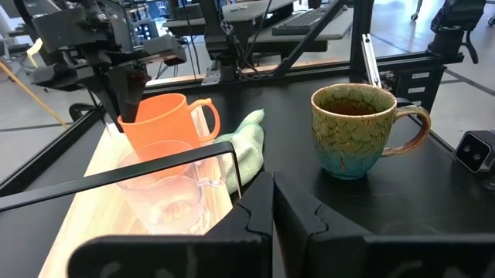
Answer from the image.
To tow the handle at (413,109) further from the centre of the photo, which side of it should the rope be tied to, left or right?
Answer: Right
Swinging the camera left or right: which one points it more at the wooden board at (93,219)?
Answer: Left
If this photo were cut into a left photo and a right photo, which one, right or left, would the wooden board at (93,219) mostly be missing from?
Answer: Right
